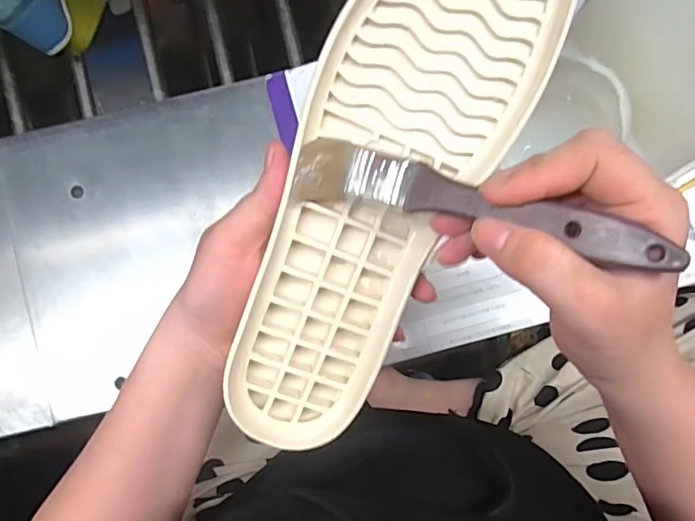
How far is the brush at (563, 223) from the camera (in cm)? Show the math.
Edges: (294, 171), (691, 258)
Physical span parallel to the image plane ≈ 18.1 cm
Span in the image = √((691 - 294)² + (258 - 171)²) = 406 px
Focal length ≈ 530 px
Depth = focal length · physical span / span in the image = 530 · 18.1 / 406 = 23.6 cm
